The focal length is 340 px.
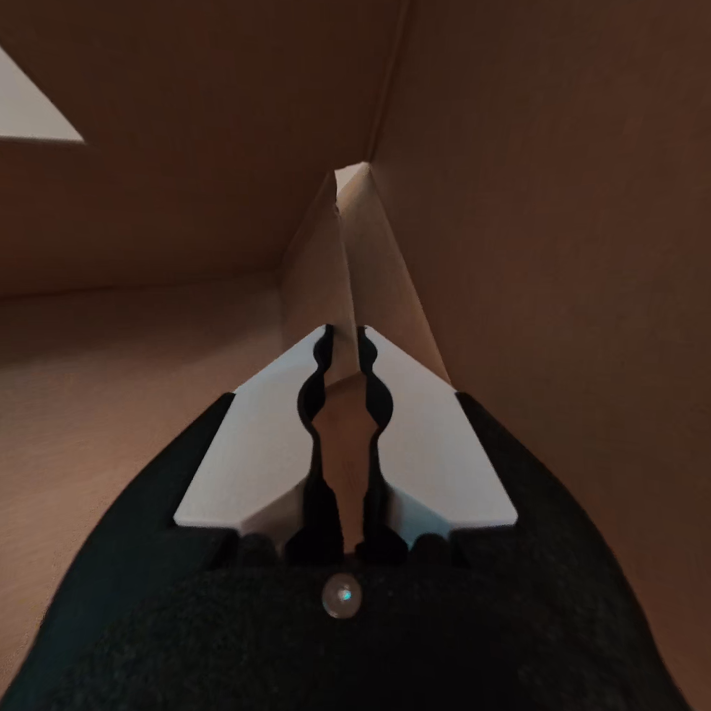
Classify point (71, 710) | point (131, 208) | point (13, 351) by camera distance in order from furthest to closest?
point (13, 351) → point (131, 208) → point (71, 710)

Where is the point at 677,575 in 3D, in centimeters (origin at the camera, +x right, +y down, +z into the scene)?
(6.3, 4.3, 6.7)

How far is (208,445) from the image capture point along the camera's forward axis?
3.06 inches

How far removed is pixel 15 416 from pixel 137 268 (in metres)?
0.088

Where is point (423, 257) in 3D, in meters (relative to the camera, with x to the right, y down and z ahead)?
(0.025, -0.036, 0.126)

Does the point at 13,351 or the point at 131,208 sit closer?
the point at 131,208

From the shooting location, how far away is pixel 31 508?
149mm

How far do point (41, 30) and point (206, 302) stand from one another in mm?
141

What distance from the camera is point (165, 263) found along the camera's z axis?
17.2 cm

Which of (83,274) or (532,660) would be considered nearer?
(532,660)

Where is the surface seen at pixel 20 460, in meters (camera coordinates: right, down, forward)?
(-0.154, 0.048, 0.151)

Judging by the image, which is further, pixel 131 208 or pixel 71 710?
pixel 131 208

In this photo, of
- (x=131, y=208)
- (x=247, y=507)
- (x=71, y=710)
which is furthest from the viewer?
(x=131, y=208)

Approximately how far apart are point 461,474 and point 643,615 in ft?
0.107

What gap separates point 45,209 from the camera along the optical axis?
0.115 m

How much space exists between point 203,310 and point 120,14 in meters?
0.144

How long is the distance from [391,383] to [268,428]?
37mm

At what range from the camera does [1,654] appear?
0.443 feet

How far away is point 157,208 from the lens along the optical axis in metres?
0.131

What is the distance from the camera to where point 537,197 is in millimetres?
73

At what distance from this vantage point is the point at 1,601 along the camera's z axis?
0.139 metres

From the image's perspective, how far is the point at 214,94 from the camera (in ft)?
0.314

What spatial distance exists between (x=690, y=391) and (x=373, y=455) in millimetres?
58
